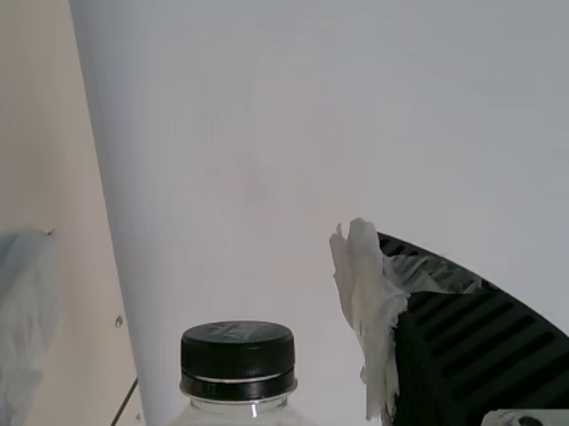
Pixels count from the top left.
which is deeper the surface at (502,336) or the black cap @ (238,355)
the black cap @ (238,355)
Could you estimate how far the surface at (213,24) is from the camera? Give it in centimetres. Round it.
45 cm
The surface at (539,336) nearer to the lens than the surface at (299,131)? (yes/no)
yes
